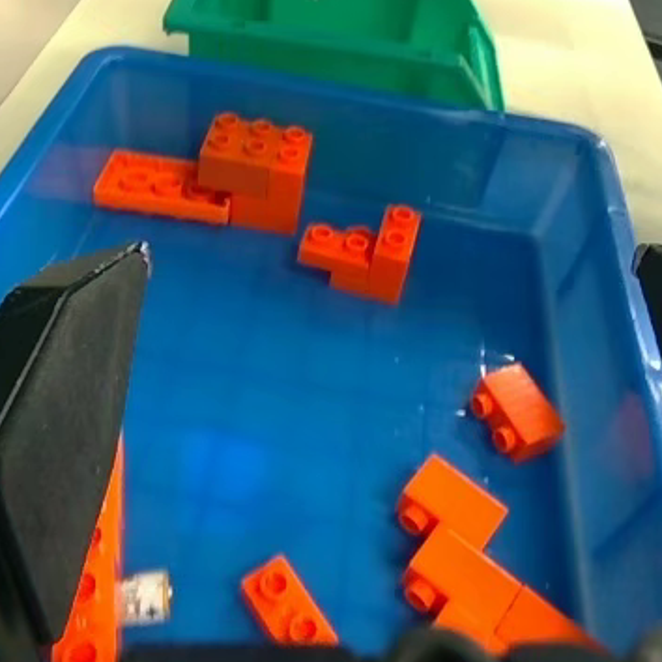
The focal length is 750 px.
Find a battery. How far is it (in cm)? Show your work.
Pixel: (143, 593)
Endpoints: (143, 573), (148, 623)
Apparent size = sqrt((148 - 143)**2 + (623 - 573)**2) = 50 px
True size ~ 1.3 cm
Depth = focal length * true size / apparent size = 750 * 1.3 / 50 = 19.5 cm
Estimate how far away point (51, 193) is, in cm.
27.6
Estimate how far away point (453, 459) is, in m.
0.259
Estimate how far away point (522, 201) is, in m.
0.341
